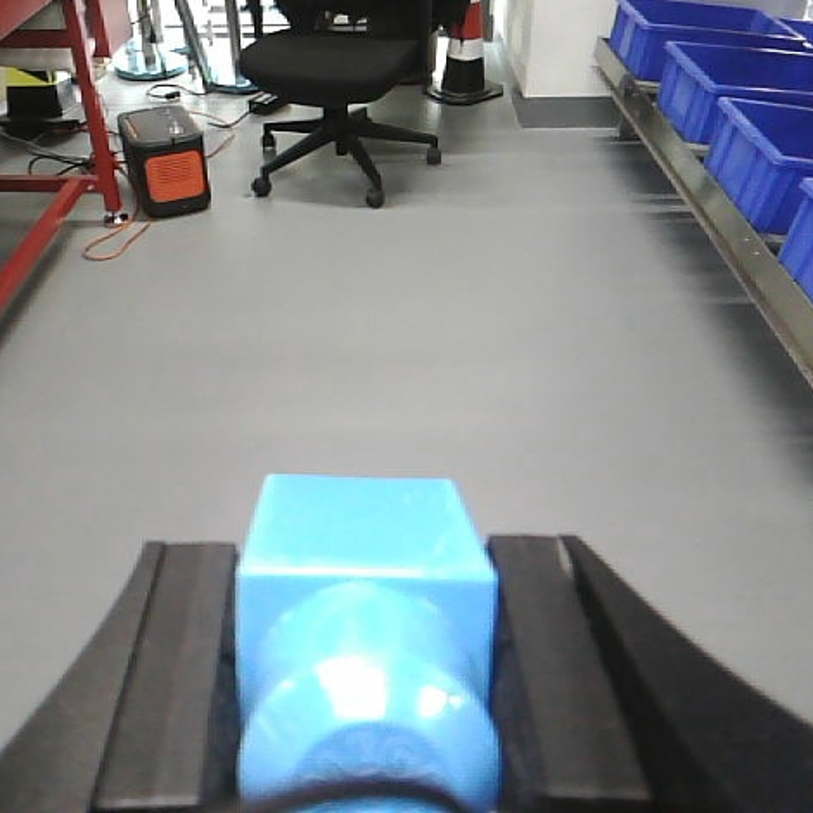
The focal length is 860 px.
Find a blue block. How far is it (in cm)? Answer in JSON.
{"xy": [364, 578], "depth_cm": 9.7}
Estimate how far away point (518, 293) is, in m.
2.217
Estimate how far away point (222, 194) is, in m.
2.716
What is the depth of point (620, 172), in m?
2.755
